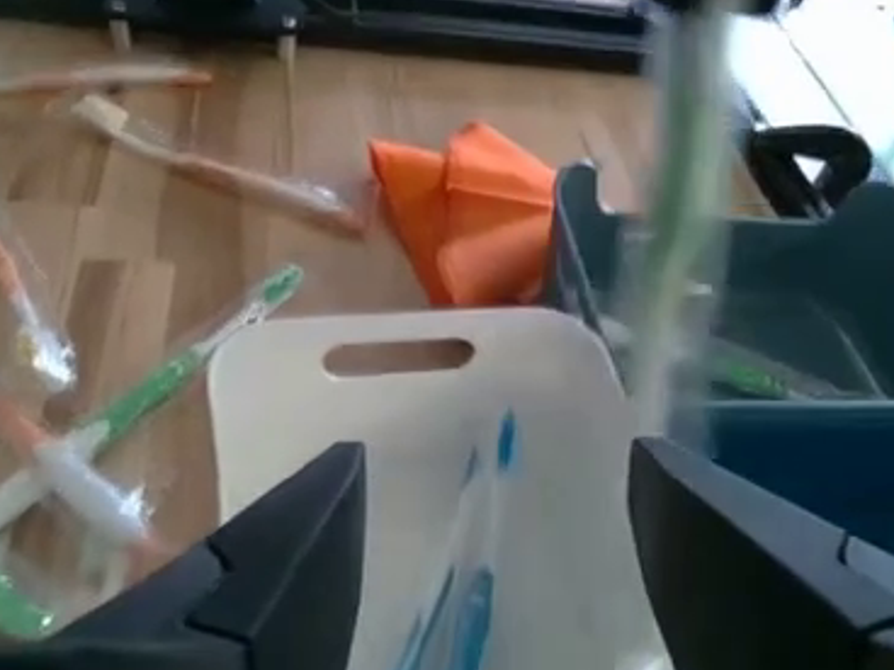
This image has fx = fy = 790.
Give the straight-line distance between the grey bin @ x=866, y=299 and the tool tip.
37.2 centimetres away.
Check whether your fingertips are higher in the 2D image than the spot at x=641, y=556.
Yes.
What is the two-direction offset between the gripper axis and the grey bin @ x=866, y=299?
It's 21.5 centimetres right and 7.2 centimetres down.
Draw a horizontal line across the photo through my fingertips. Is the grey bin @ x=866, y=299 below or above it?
The grey bin @ x=866, y=299 appears above the fingertips in the photo.
